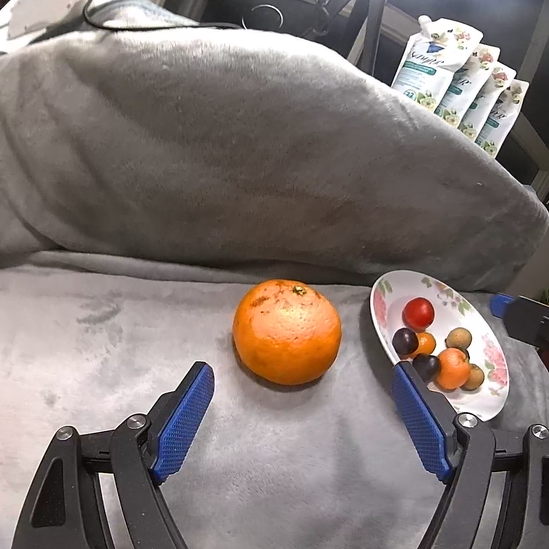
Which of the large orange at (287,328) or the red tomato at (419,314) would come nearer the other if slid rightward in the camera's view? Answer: the large orange
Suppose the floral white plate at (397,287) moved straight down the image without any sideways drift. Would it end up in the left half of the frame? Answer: no
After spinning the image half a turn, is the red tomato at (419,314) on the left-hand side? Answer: yes
